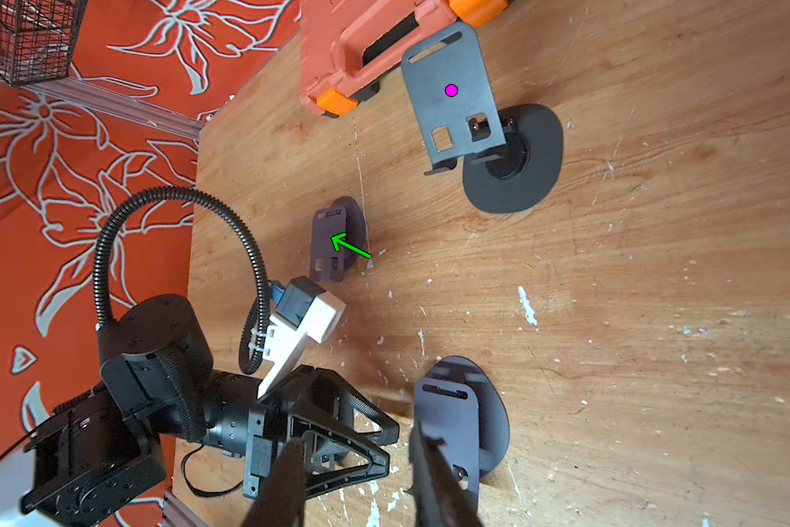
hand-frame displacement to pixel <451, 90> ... right: 60 millimetres, up: 53 millimetres and forward: 210 millimetres
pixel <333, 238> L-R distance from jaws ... left: 31 millimetres
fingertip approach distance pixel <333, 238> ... 334 millimetres
